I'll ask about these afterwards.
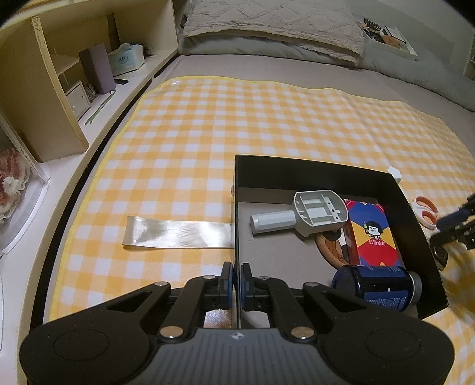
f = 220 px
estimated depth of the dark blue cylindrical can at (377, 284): 15.2 cm
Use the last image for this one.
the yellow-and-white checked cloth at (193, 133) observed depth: 34.8 cm
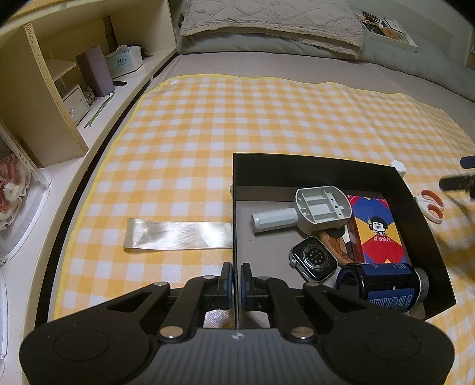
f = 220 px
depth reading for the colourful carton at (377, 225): 21.0 cm
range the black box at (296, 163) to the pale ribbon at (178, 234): 14.5 cm
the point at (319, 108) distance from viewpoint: 42.0 cm
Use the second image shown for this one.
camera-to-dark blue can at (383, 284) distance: 14.4 cm
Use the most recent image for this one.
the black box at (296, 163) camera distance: 21.8 cm
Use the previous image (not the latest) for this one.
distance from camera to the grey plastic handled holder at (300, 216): 22.2 cm
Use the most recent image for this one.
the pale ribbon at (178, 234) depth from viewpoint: 23.0 cm
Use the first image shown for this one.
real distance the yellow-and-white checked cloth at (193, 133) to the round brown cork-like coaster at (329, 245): 27.3 cm
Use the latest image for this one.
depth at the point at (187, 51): 66.6 cm
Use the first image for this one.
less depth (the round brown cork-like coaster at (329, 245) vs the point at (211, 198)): The round brown cork-like coaster at (329, 245)
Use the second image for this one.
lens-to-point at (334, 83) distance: 48.3 cm
